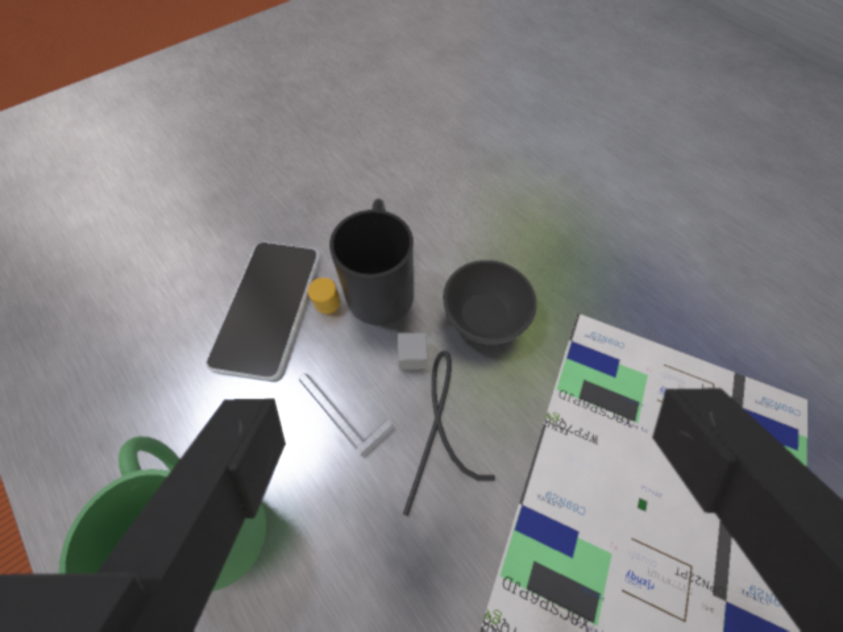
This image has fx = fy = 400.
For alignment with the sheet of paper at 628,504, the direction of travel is right.
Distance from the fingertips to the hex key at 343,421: 26.0 centimeters.
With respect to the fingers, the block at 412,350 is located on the left.
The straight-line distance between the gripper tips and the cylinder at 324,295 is 29.5 centimeters.
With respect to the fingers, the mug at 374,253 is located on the left.
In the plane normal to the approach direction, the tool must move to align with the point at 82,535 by 20.0 centimeters to the left and 14.4 centimeters down.
